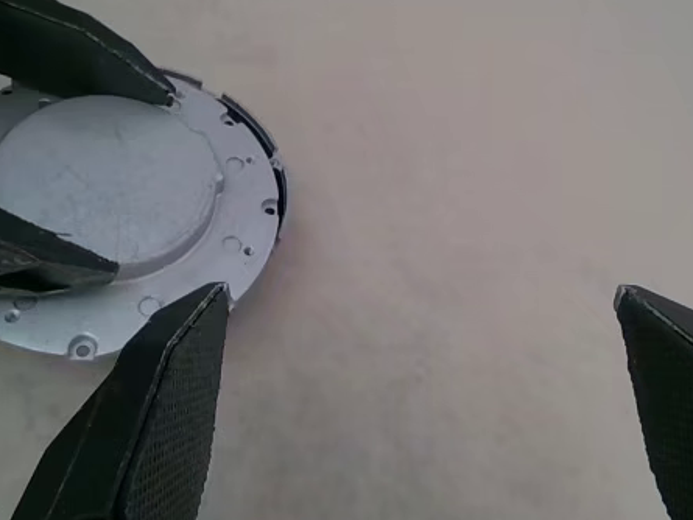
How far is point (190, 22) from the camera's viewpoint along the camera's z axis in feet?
0.818

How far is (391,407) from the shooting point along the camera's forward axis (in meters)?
0.180

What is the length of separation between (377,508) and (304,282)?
69 mm

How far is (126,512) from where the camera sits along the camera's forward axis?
64 mm

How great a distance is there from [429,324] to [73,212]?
111 millimetres

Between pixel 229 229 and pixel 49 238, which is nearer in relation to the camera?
pixel 49 238

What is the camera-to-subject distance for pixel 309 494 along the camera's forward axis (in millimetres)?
160

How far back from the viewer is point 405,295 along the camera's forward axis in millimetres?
206

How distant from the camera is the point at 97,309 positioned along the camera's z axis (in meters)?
0.148

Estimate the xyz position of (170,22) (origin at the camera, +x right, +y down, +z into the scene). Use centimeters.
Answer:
(-7.2, -9.8, 24.6)

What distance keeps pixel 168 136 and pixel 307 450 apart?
0.093 meters

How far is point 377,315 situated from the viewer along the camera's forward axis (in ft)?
0.648

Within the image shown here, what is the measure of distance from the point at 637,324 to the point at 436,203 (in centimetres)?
14.3

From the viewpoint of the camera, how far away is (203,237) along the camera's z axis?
0.165 metres

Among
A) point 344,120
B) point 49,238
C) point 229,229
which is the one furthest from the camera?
point 344,120

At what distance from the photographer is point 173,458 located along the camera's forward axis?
0.078m

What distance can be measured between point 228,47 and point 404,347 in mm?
144

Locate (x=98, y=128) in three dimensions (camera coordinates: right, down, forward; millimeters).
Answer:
(-67, -36, 164)

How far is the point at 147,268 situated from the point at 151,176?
0.99 inches

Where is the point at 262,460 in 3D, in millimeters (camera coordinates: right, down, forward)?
(-21, 51, 160)

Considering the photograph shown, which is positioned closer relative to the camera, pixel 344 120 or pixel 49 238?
pixel 49 238

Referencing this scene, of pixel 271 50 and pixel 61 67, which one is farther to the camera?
pixel 271 50

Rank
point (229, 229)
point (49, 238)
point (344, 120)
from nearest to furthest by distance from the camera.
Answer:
point (49, 238) → point (229, 229) → point (344, 120)
